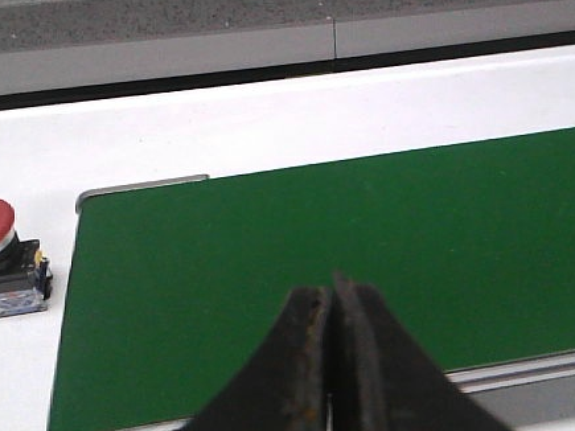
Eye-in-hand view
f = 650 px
pixel x=161, y=25 depth estimate = 21 inches
pixel x=502, y=66 distance from pixel x=451, y=148 = 8 inches
closer: pixel x=451, y=148 or pixel x=502, y=66 = pixel x=451, y=148
excess range of pixel x=83, y=12 relative to pixel x=308, y=254 = 6 inches
depth of pixel x=77, y=180 = 20 inches
distance camera to pixel x=512, y=189 = 15 inches
